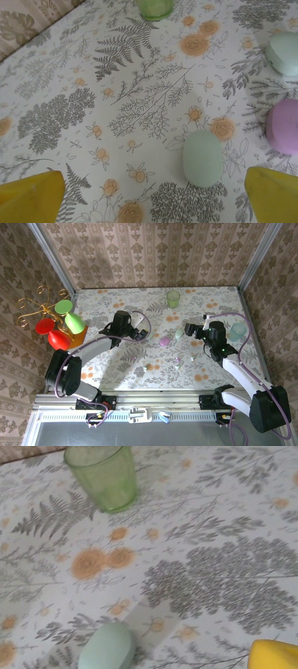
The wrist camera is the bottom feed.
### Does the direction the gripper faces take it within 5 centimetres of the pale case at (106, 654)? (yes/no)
no

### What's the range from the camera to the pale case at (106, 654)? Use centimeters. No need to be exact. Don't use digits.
twenty-five centimetres

